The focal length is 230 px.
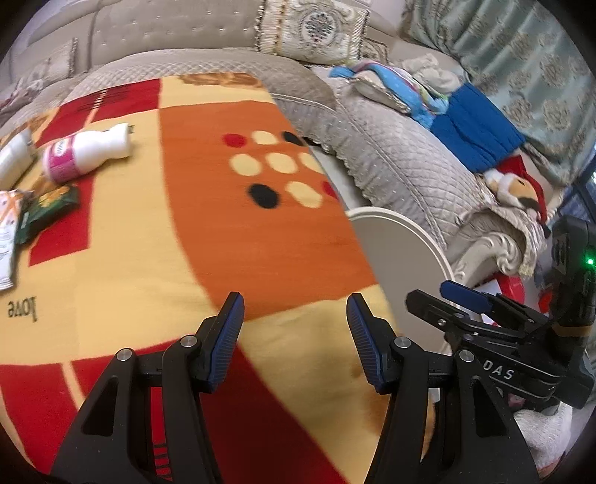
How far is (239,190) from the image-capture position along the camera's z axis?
0.676ft

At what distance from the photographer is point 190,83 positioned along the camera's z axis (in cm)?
32.6

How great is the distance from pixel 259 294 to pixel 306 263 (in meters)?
0.047

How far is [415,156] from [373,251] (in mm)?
485

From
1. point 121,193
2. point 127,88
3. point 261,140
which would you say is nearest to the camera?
point 121,193

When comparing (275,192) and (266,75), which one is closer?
(275,192)

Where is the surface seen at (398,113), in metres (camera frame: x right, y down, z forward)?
(0.439, -0.554, 0.794)

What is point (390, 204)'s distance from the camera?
790mm

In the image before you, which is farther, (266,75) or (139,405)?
(266,75)

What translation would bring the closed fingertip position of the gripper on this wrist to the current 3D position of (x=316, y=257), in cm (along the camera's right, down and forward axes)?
(1.7, -2.3, 5.7)

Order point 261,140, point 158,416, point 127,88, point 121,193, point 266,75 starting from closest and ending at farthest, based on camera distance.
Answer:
point 158,416, point 121,193, point 261,140, point 127,88, point 266,75

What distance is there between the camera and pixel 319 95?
931 millimetres

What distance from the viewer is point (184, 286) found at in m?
0.145

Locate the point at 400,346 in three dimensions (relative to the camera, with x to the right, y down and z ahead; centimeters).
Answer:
(4.0, 3.9, 7.3)

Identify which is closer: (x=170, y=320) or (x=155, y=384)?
(x=155, y=384)

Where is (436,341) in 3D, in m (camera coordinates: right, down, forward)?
(0.227, 0.158, 0.295)

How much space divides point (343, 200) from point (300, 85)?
0.577 metres

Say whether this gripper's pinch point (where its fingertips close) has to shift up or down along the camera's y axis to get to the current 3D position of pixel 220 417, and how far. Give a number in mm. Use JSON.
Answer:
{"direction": "down", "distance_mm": 71}

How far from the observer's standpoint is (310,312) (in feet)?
0.523

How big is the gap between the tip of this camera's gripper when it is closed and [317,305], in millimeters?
39

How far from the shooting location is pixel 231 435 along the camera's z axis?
0.327 ft

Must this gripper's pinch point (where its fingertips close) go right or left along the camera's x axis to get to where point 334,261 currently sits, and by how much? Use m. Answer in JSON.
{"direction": "right", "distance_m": 0.033}

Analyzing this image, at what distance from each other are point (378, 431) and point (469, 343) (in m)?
0.095

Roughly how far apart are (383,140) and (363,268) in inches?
30.63

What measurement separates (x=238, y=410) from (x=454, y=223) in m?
0.711

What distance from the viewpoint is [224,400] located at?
11.2 cm

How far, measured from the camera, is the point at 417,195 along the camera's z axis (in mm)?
666
